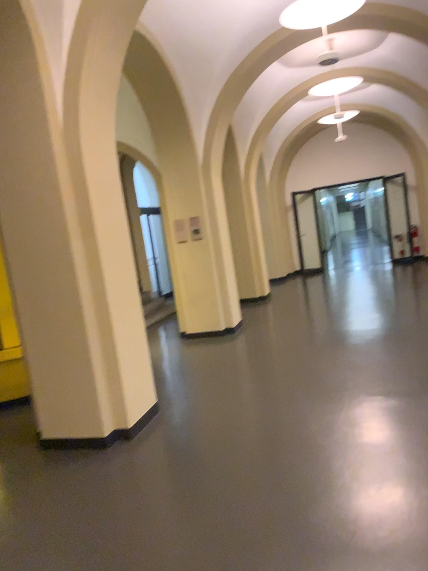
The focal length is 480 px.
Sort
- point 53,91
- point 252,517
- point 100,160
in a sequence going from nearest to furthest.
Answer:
point 252,517 < point 53,91 < point 100,160

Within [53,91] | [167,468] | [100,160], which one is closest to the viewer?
[167,468]

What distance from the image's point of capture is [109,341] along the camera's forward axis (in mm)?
3533

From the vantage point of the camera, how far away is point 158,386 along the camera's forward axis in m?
4.54

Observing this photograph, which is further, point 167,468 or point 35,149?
point 35,149

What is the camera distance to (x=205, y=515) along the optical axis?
8.06 feet

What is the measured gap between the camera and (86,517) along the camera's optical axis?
2594mm

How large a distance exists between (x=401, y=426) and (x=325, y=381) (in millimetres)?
1047

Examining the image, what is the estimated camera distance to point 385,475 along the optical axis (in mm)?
2588

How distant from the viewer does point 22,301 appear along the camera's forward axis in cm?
359

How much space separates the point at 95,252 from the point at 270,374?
2088 mm

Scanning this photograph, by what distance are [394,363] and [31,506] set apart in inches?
125

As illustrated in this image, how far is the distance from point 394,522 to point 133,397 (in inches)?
83.6

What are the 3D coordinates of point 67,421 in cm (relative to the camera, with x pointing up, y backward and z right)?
(-108, -361, -111)

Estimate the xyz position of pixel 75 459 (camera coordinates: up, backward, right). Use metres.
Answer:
(-1.26, -3.33, -0.96)

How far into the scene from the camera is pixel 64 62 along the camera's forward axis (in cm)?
329

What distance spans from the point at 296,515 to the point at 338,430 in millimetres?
961

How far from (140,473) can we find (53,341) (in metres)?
1.19

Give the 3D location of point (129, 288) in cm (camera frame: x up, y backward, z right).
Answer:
(-7, -367, -65)

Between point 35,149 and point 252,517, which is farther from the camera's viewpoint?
point 35,149

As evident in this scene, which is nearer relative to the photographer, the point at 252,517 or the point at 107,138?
the point at 252,517

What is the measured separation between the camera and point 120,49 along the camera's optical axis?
3.45 m

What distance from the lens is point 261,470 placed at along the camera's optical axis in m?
2.81
